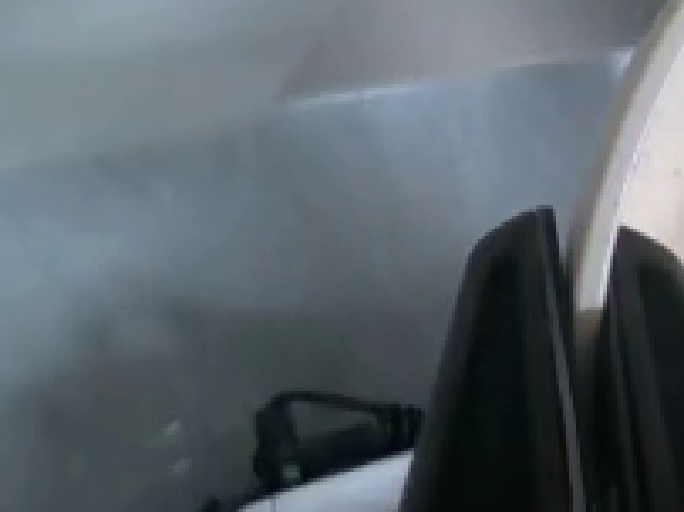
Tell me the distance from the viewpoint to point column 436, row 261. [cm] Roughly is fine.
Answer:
93
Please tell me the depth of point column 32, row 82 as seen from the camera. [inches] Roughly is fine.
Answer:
22
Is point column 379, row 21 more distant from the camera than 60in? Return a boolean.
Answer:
False
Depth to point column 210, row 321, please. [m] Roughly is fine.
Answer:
0.86
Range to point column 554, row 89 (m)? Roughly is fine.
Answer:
0.96
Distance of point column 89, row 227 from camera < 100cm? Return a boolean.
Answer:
True
